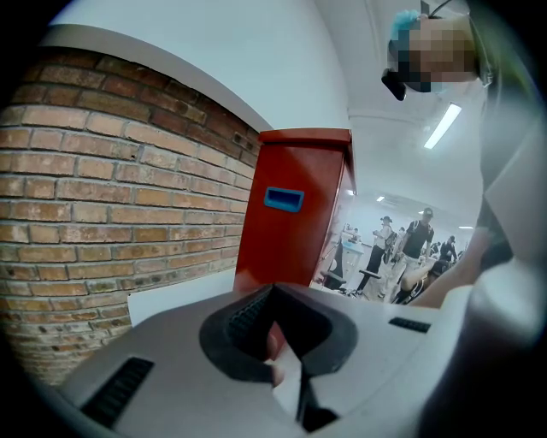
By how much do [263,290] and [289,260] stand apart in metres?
0.133

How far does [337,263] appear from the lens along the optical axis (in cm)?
134.7

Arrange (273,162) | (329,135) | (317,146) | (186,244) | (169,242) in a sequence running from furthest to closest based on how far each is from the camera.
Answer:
(186,244), (169,242), (273,162), (317,146), (329,135)

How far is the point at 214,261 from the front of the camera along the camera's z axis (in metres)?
0.560

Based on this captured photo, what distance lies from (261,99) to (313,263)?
516 millimetres

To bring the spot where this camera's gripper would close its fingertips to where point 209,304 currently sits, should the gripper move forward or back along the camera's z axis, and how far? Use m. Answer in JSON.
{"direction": "back", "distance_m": 0.043}

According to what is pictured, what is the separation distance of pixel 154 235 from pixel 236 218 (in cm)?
35.4

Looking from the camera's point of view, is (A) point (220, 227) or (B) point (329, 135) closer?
(B) point (329, 135)

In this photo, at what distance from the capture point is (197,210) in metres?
0.439

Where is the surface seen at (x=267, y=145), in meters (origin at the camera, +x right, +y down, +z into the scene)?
(-0.014, -0.160, 0.256)

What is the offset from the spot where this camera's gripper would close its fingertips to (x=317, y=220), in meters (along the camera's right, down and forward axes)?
(0.059, -0.052, 0.086)

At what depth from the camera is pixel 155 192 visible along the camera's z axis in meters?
0.306

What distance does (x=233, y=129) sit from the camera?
0.454 meters

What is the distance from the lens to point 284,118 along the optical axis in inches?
18.52

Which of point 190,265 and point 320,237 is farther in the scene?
point 190,265

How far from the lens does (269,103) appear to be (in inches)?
15.03

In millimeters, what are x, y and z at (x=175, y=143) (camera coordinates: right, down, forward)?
(-305, -235, 307)

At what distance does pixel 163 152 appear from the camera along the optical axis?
0.949 feet

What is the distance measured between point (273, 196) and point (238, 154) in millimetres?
395

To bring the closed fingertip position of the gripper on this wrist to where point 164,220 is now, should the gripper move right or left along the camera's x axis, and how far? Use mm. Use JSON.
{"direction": "left", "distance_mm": 365}

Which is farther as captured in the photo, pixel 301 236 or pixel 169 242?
pixel 169 242

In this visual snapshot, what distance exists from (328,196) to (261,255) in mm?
169

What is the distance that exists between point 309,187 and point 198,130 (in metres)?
0.427

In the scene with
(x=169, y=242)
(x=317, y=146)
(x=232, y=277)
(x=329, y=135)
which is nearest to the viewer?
(x=329, y=135)

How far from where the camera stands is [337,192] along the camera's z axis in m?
0.180

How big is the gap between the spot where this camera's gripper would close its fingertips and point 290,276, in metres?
0.120

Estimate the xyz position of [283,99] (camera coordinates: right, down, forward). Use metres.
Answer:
(0.038, -0.503, 0.427)
